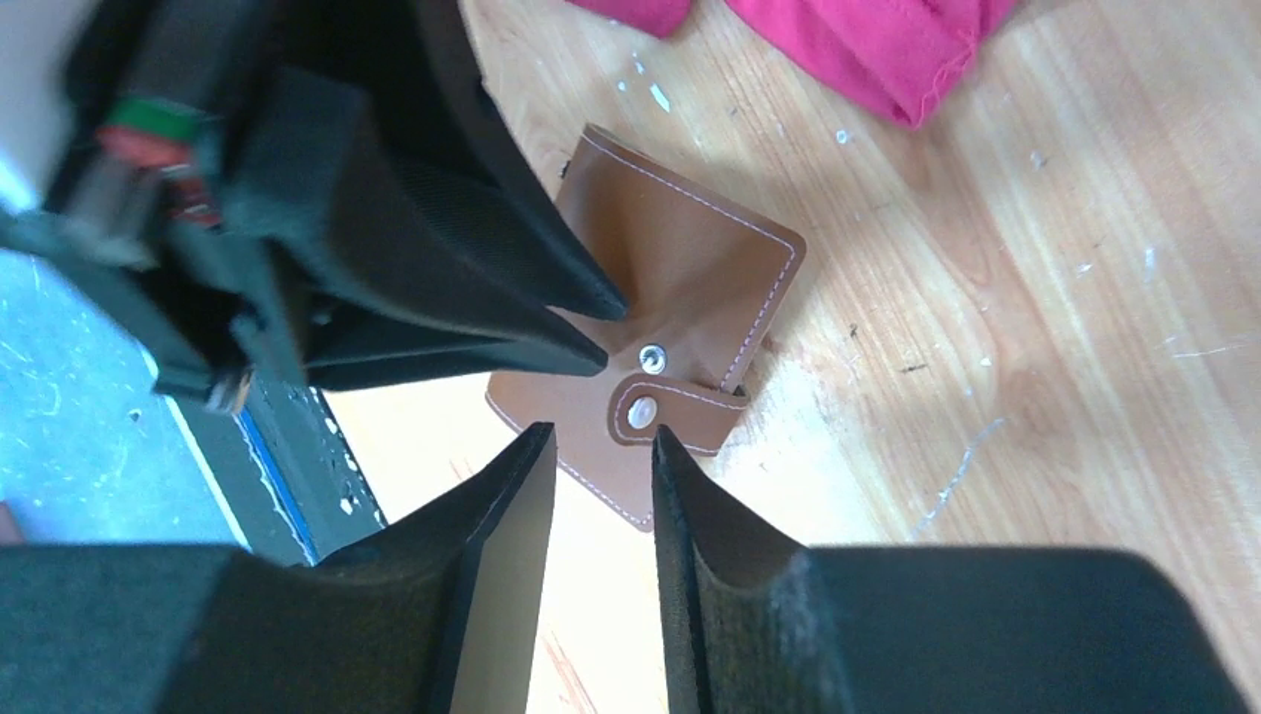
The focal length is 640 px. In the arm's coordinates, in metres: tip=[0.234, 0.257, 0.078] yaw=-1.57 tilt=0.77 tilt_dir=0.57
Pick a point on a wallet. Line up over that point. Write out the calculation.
Wallet: pixel (684, 253)
Going straight down, the gripper lands at: (655, 400)
Offset right in the image ≈ 0.001 m
Offset up in the image ≈ 0.039 m
Image right, in the arm's axes = (cos(yaw), sin(yaw)) = (cos(-1.57), sin(-1.57)) = (0.001, -1.000)
Image up, in the arm's axes = (-sin(yaw), cos(yaw)) = (1.000, 0.001)
Move = offset right · image right + offset up · image up = 0.001 · (0.001, -1.000) + 0.039 · (1.000, 0.001) = (0.039, -0.001) m
Goal = tip + move = (0.234, 0.257) + (0.039, -0.001) = (0.273, 0.256) m
Distance to move = √(0.039² + (-0.001)²) = 0.039 m
Lined up to begin with (within 0.02 m)? 0.039 ≥ 0.02, so no
